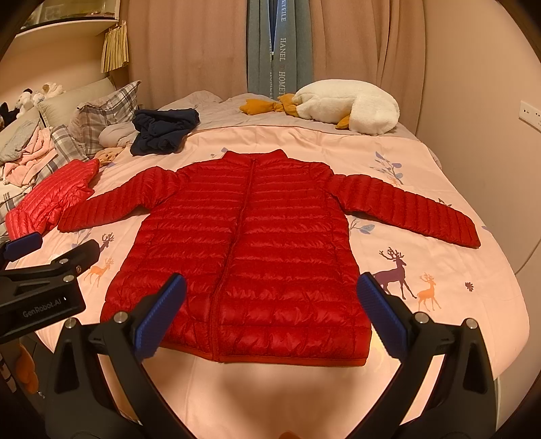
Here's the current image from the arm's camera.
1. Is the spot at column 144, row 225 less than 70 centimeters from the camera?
Yes
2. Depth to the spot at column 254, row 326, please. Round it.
21 centimeters
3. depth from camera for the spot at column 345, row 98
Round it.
71 centimeters
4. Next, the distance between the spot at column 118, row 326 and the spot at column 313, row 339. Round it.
20 centimeters
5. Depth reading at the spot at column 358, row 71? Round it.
106 centimeters
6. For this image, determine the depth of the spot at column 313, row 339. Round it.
20 centimeters
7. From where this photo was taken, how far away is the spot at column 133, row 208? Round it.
44 centimeters
